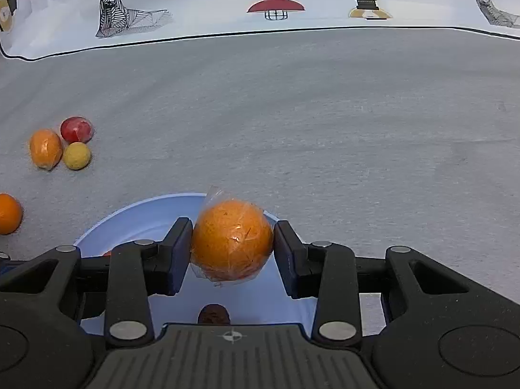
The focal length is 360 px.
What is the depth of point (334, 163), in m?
0.301
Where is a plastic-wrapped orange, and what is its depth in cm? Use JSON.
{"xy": [232, 240], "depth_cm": 12.7}
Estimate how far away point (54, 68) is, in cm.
45.7
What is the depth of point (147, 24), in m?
0.500
